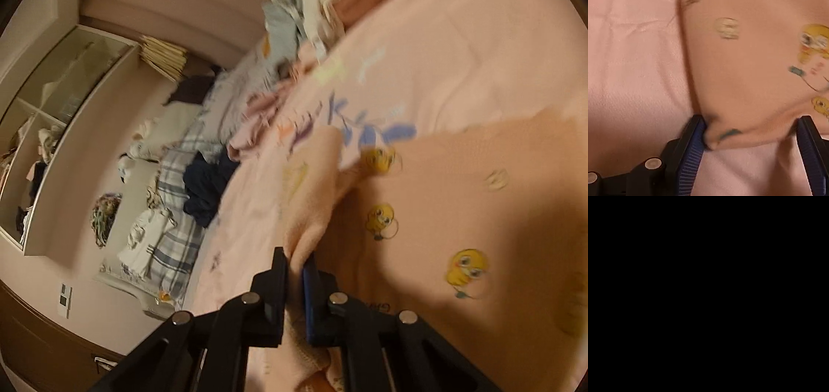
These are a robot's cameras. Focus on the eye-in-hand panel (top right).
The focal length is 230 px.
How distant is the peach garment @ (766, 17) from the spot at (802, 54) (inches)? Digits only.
1.2

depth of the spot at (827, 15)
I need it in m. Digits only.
0.122

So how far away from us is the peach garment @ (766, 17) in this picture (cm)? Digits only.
12.2

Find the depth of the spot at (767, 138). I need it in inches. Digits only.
4.6

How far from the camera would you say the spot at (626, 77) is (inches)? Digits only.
4.4

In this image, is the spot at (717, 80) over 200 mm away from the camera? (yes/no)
no

